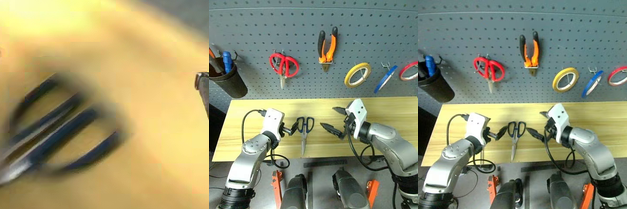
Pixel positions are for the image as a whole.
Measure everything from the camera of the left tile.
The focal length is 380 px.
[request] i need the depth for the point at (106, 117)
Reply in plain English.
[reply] The estimated depth of the point at (106, 117) from the camera is 305 mm.
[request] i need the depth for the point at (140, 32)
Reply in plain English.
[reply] The estimated depth of the point at (140, 32) from the camera is 350 mm.
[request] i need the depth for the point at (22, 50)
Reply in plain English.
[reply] The estimated depth of the point at (22, 50) from the camera is 350 mm.
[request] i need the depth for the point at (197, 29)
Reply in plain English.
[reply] The estimated depth of the point at (197, 29) from the camera is 336 mm.
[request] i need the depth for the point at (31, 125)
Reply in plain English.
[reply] The estimated depth of the point at (31, 125) from the camera is 305 mm.
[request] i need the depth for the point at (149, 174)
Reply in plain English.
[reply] The estimated depth of the point at (149, 174) from the camera is 279 mm.
